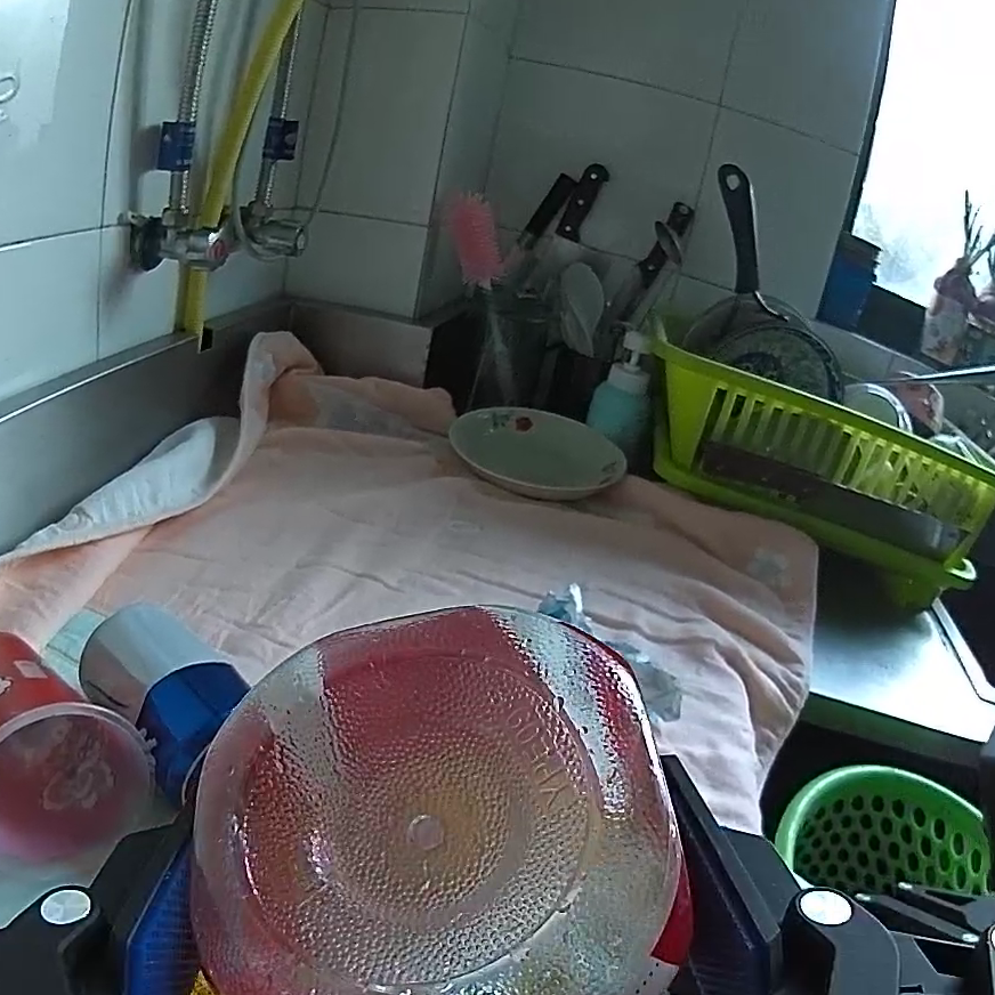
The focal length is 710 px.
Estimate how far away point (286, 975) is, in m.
0.081
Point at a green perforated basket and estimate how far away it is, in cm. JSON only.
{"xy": [870, 827], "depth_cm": 48.1}
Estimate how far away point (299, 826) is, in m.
0.089
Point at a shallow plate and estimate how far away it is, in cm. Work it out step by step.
Location: (545, 456)
Endpoints: (450, 434), (624, 475)
Apparent size = √((624 − 450)² + (475 − 434)²) = 179 px
Real size ≈ 17.8 cm
Depth = focal length × real size ÷ apparent size = 710 × 17.8 ÷ 179 = 70.6 cm
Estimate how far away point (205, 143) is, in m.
0.479
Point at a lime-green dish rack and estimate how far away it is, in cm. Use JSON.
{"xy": [875, 493], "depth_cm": 61.0}
